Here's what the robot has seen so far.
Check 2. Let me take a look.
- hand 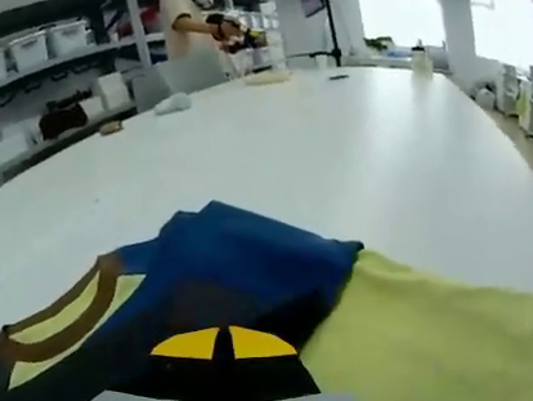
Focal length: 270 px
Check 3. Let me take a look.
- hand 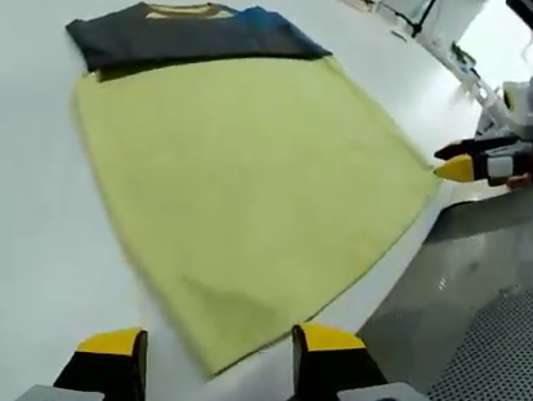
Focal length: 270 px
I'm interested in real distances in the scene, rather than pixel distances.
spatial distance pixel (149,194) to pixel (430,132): 45.4 cm.
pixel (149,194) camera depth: 15.2 cm.
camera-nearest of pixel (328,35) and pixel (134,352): Pixel (134,352).
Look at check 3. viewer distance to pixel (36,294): 9.7 cm.
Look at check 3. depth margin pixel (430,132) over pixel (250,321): 26.8 cm.
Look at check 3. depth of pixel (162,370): 10.7 cm.
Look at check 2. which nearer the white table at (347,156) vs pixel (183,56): The white table at (347,156).
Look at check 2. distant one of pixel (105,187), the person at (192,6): The person at (192,6).
